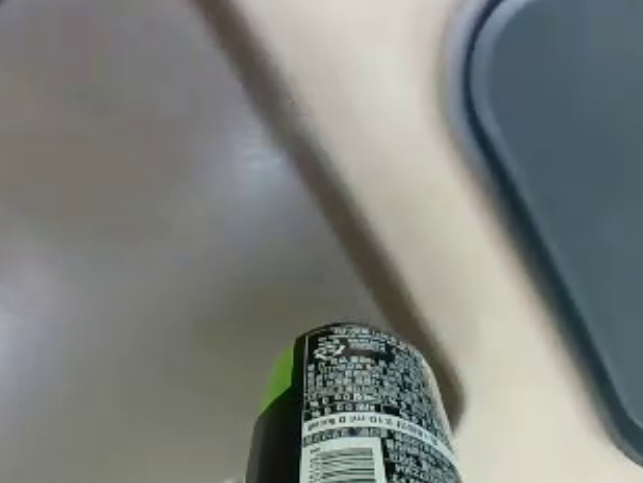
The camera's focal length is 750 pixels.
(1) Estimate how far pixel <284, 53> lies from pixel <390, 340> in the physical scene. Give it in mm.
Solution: 167 mm
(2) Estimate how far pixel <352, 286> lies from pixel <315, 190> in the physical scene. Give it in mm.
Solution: 45 mm
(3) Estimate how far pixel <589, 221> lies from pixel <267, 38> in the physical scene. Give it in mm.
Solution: 159 mm
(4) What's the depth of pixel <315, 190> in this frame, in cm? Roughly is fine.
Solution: 32 cm
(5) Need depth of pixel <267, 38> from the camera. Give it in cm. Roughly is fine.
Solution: 31 cm
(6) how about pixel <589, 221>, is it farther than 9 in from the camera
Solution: Yes
